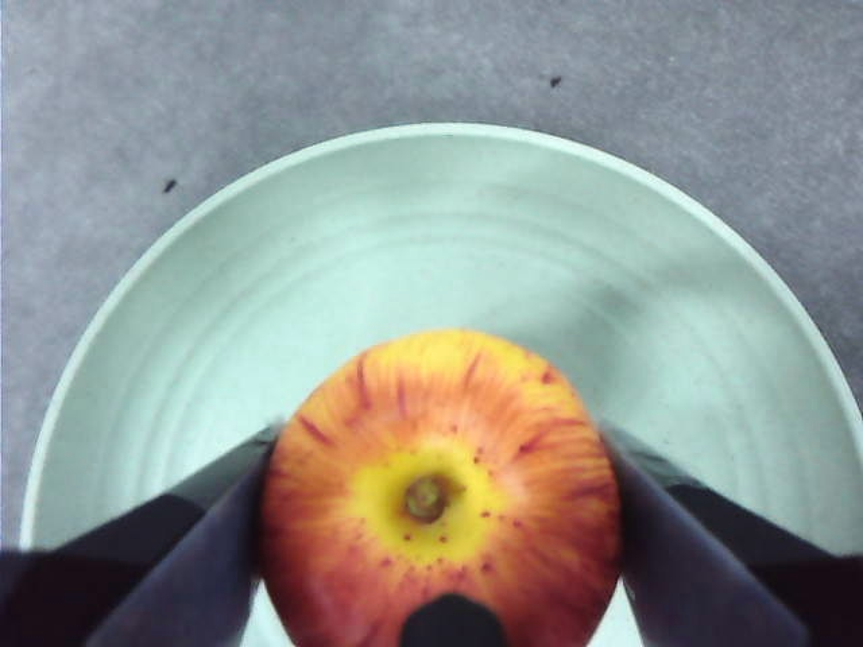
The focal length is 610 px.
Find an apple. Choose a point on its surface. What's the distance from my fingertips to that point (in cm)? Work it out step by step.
Where the fingertips would meet: at (441, 438), depth ≈ 13.4 cm
Apple: at (445, 468), depth ≈ 10.0 cm
Forward = object depth - fingertip depth = 10.0 - 13.4 = -3.4 cm
Right of the fingertips ≈ 0.1 cm
Down from the fingertips ≈ -0.2 cm
Straight-line distance = √(forward² + right² + down²) = √((-3.4)² + 0.1² + (-0.2)²) = 3.4 cm
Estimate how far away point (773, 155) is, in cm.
17.8
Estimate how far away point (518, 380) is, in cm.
10.7
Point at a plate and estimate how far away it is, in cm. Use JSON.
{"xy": [367, 239], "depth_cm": 18.3}
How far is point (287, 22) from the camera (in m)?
0.198
